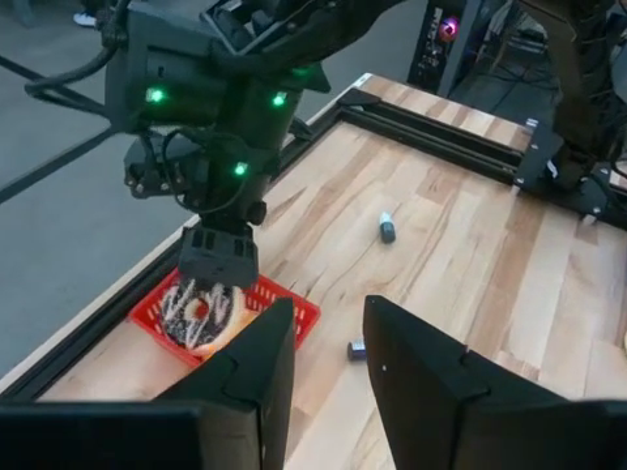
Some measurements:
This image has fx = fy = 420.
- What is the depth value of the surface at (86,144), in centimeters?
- 201.1cm
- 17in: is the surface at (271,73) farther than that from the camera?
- No
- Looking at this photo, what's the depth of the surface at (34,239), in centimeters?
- 157.6cm
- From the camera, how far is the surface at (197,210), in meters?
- 0.333m
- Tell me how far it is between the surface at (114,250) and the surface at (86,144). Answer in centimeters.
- 75.3cm
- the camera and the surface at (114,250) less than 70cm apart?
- No
